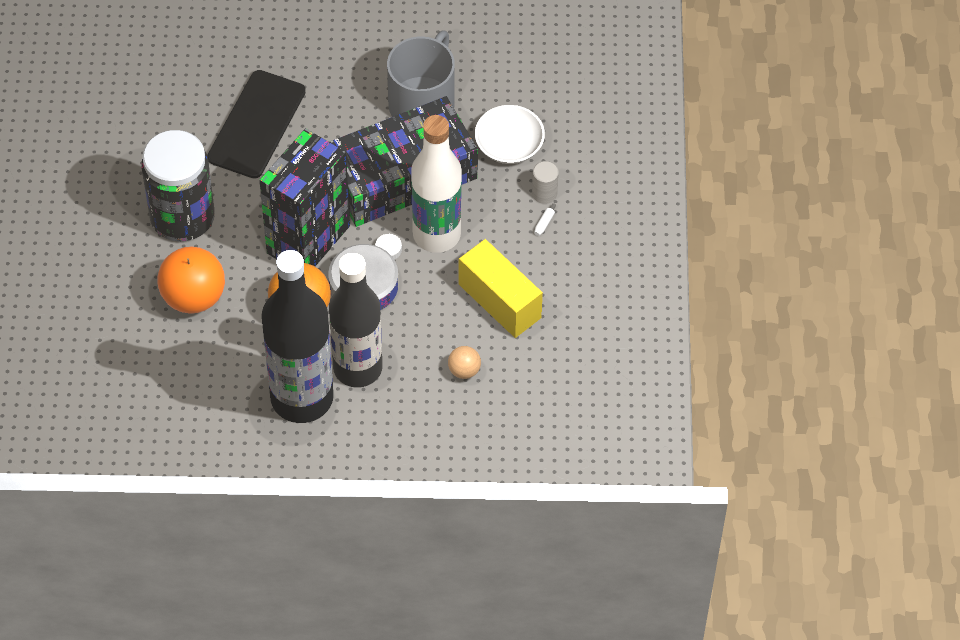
The plug at column 544, row 220 lies at roughly 11.7 feet from the camera.
The distance separating pixel column 111, row 380 and the jar at column 178, row 185 is roughly 0.8 feet.
The camera is separated from the bottle at column 436, row 190 by 11.2 feet.
Seen from the camera, pixel column 746, row 48 lies at a depth of 15.7 feet.
